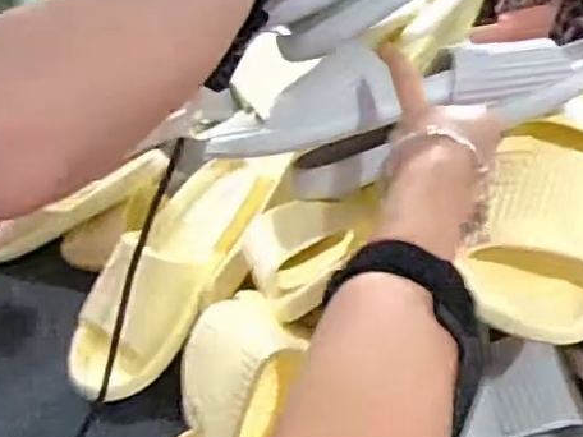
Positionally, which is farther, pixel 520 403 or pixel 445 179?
pixel 520 403

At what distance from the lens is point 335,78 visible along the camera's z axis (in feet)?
1.81

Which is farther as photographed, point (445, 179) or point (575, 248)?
point (575, 248)

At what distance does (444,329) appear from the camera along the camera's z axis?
12.48 inches

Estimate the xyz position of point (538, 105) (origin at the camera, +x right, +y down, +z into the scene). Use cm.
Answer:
(18.2, -8.4, 55.4)

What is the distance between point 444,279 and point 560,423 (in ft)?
0.86

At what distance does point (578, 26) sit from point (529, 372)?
112.9cm

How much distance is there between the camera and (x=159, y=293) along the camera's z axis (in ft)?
2.32

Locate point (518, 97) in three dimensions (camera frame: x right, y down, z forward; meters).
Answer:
(0.167, -0.089, 0.553)

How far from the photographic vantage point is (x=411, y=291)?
1.039 feet

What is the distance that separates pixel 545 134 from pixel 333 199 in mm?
174

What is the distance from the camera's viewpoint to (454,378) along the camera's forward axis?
1.042ft

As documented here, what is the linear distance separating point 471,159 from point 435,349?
119 mm

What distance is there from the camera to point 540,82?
55.4 centimetres

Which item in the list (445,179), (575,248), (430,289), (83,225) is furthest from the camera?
(83,225)

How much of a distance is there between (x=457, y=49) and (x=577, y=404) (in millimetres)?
272

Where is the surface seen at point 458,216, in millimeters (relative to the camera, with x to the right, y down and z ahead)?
(82, -1, 375)

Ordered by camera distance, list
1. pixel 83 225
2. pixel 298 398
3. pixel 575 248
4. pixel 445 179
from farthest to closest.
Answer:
pixel 83 225, pixel 575 248, pixel 445 179, pixel 298 398

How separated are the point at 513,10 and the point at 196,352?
1.14 metres

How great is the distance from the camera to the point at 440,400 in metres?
0.30

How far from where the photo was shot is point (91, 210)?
3.068 ft

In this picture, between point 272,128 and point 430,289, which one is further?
point 272,128

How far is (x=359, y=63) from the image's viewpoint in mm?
552
